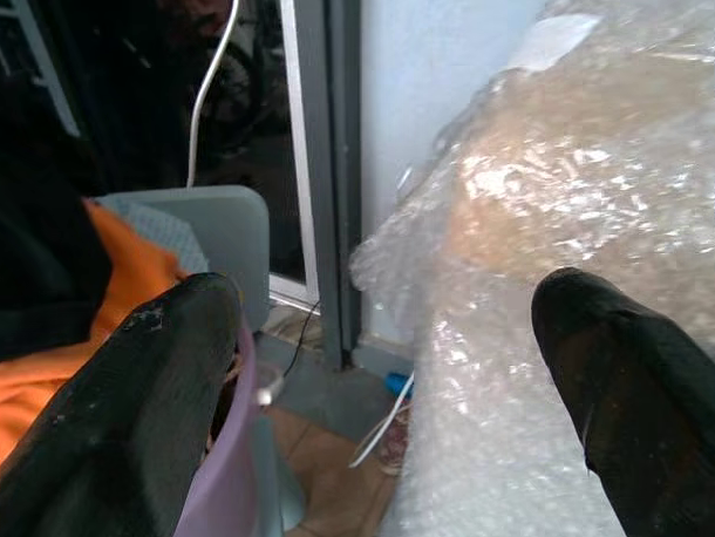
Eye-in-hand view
### Report the depth value at the point at (617, 312).
It's 7.7 centimetres away.

### The point at (137, 15) vs the point at (451, 388): is the first one farther from the camera?
Yes.

### What's the straight distance from the point at (42, 296) over to the point at (451, 388)?
I'd say 19.1 centimetres.

### Tell me how much more distant the point at (382, 446) is than the point at (42, 296).
Estimated 69.3 centimetres.

### How far away does the point at (585, 299) sit from the point where this was shot?
I'd say 8.6 centimetres.

### Say the depth of the point at (317, 333).
Somewhere near 106.4 centimetres.

### What's the straight distance from the point at (585, 299) over to the point at (137, 15)?
That's roughly 108.6 centimetres.

